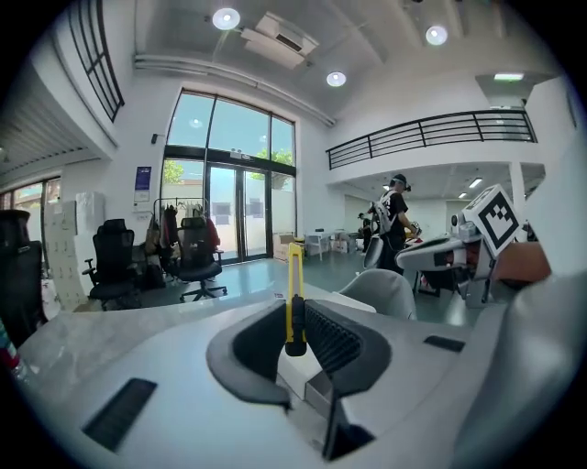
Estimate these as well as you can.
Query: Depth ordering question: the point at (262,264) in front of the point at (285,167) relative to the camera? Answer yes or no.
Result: yes
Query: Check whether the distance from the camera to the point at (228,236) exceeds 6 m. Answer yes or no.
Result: no
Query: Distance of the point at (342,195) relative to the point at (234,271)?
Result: 4.57 m
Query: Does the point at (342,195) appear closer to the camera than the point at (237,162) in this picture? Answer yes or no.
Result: no
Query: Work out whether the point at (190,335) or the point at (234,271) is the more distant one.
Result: the point at (234,271)
